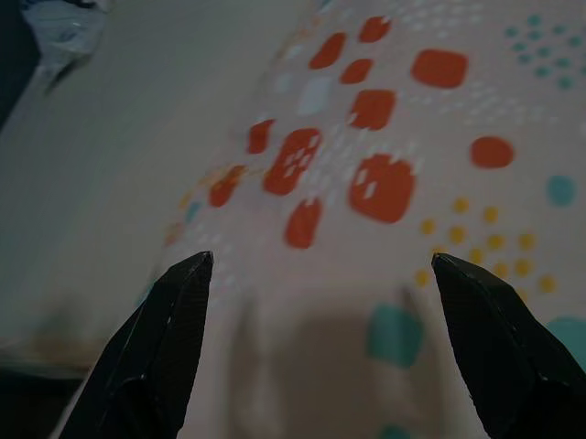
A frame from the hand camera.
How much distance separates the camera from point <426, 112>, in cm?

20.0 cm

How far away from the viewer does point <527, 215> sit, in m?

0.170 m

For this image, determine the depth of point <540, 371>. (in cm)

6.5 cm

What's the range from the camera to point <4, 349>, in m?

0.477 m

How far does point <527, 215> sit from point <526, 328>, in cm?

11.6 cm

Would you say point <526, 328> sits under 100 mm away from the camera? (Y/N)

Y

